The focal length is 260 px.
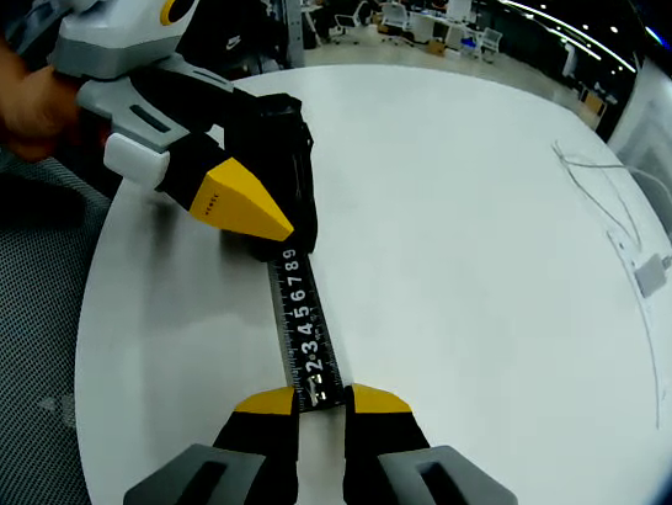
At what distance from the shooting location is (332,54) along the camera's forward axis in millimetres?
2515

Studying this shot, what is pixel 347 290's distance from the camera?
5.93 inches

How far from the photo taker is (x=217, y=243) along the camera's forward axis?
170 millimetres

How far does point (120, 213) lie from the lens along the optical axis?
193mm

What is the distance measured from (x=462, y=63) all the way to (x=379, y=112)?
3915mm

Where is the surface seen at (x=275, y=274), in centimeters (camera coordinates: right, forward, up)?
(-3.5, 14.9, -1.3)

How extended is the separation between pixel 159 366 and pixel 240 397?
0.057m

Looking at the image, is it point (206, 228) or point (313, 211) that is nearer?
point (313, 211)

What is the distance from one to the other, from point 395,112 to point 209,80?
19.3cm

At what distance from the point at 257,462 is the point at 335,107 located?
0.300 metres

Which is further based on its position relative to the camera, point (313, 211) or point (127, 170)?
point (313, 211)

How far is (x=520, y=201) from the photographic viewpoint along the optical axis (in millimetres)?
192

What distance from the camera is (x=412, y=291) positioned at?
150mm

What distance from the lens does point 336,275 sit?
0.510ft

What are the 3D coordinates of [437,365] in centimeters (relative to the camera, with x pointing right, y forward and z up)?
(5.7, 12.7, -6.2)

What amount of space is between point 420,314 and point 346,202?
0.092 meters

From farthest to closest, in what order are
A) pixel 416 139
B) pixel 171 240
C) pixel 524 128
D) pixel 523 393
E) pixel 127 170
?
pixel 524 128 → pixel 416 139 → pixel 171 240 → pixel 523 393 → pixel 127 170

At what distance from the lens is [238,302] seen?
0.146m

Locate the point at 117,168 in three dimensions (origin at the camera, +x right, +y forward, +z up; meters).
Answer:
(-0.102, 0.086, 0.041)

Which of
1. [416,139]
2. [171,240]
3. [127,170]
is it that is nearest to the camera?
[127,170]

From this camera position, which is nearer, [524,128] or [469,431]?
[469,431]

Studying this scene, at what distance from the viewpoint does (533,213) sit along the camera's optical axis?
7.28 inches

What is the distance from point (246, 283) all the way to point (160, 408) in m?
0.099
